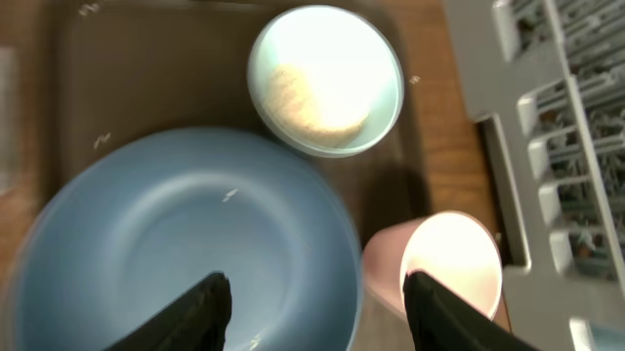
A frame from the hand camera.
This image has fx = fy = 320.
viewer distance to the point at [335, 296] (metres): 0.23
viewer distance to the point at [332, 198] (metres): 0.22
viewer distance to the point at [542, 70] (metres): 0.25
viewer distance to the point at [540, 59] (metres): 0.26
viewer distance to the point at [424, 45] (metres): 0.33
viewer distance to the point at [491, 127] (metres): 0.31
